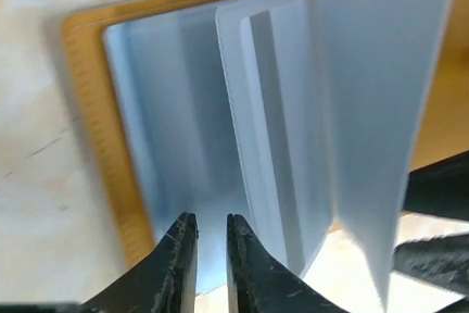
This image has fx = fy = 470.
Should the jaws be shifted right to match up with the card holder seen at [88, 111]? (yes/no)
Answer:
no
